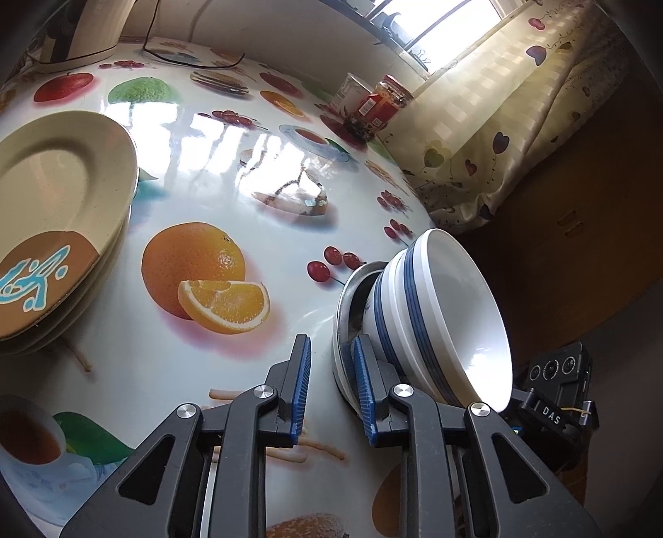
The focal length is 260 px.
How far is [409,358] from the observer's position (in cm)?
9.5

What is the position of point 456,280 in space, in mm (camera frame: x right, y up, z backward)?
(88, -2, -162)

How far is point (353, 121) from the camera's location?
39.6cm

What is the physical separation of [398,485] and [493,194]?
2.226 feet

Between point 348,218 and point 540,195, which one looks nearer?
point 348,218

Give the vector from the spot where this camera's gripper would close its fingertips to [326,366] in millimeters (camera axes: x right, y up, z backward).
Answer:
(-2, -22, -25)

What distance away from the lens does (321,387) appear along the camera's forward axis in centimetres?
14.6

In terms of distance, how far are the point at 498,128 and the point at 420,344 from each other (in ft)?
2.348

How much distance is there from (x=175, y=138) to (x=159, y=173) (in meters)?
0.050

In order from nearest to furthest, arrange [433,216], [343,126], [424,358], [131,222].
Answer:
1. [424,358]
2. [131,222]
3. [343,126]
4. [433,216]

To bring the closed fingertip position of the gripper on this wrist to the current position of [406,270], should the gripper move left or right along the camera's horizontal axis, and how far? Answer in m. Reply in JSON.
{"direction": "right", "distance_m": 0.034}

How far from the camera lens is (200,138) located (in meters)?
0.182

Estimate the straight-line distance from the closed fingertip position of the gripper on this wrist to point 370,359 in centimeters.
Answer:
3.7

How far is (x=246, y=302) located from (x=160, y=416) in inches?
3.23

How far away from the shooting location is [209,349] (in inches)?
4.61

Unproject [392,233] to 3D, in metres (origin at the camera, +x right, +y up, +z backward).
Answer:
(0.077, 0.054, -0.301)

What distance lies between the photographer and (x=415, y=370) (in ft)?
0.307

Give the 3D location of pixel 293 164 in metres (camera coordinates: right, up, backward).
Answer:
(-0.038, 0.117, -0.245)

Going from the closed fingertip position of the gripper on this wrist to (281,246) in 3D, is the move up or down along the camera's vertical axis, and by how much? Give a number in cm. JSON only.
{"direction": "up", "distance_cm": 5.8}

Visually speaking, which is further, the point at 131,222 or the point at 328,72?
the point at 328,72

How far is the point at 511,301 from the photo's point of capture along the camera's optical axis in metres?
0.838

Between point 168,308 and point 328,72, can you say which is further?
point 328,72

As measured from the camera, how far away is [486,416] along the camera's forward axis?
60mm

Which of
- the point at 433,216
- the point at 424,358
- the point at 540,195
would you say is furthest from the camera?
the point at 540,195

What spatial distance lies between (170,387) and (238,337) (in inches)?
1.88

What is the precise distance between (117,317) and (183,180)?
109 mm

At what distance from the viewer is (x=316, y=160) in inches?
11.03
